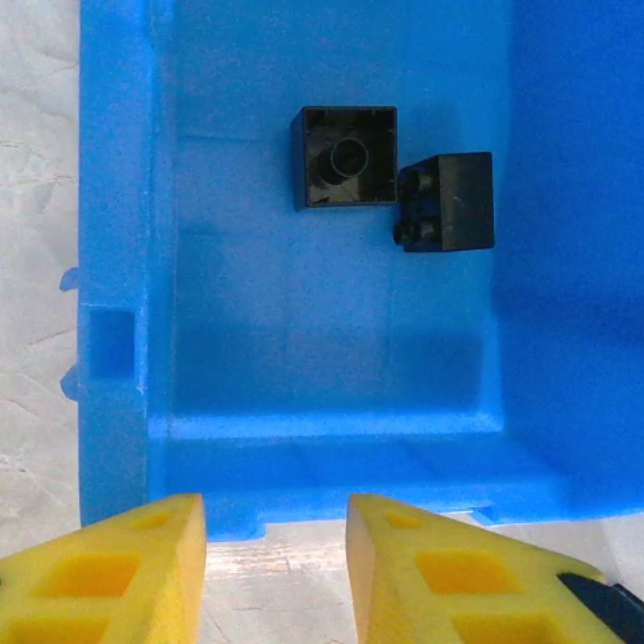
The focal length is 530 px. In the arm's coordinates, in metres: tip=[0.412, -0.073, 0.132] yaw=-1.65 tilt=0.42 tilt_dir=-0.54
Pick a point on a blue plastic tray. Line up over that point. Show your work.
Blue plastic tray: at (281, 365)
Going straight down, the gripper lands at: (218, 396)
Gap right in the picture ≈ 0.023 m
Gap up in the picture ≈ 0.011 m
Picture right, in the arm's axes = (cos(yaw), sin(yaw)) = (cos(-1.65), sin(-1.65)) = (-0.079, -0.997)
Picture up, in the arm's axes = (-sin(yaw), cos(yaw)) = (0.997, -0.079)
Move = gap right * picture right + gap up * picture up = 0.023 * (-0.079, -0.997) + 0.011 * (0.997, -0.079) = (0.009, -0.024) m
Target = tip + move = (0.412, -0.073) + (0.009, -0.024) = (0.421, -0.097) m
Distance to move = sqrt(0.009^2 + (-0.024)^2) = 0.026 m
Lined up already (within 0.02 m)? 0.026 >= 0.02, so no
